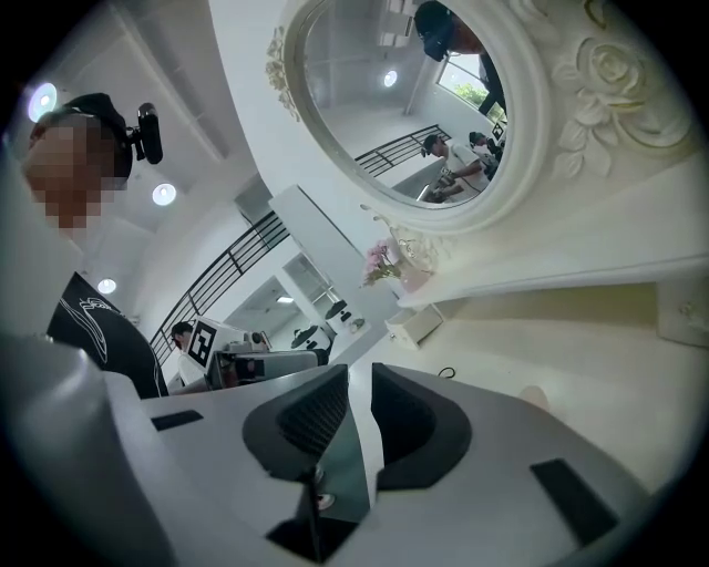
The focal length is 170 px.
What's the range from the camera to the drawer seen at <417, 325> (m)? Answer: 0.39
What's the range from the camera to point <218, 292> (m)? Answer: 3.17
What's the range from the camera to point <235, 147> (m)? Answer: 3.16
What's the range from the camera to point <301, 205> (m)? Answer: 1.11
What's the range from the camera to point <343, 223> (m)? Answer: 0.96
What's the range from the camera to point <312, 212> (m)? Answer: 1.11
Point <312, 316> — depth (m)? Answer: 3.09
